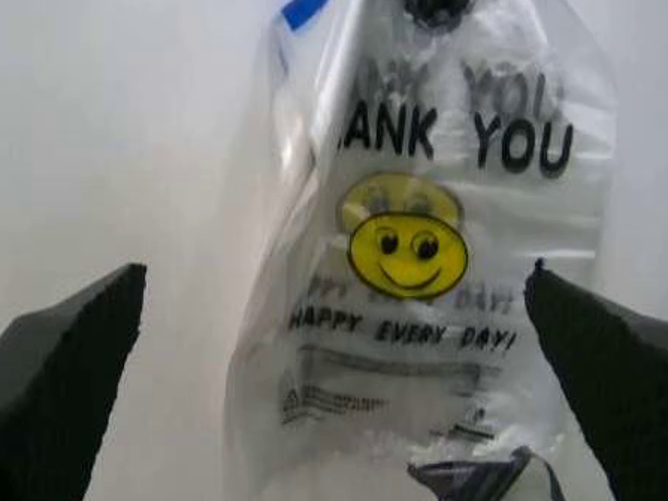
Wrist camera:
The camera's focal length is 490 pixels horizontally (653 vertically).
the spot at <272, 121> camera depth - 398 mm
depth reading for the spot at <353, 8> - 327 mm
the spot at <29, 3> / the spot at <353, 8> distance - 224 mm
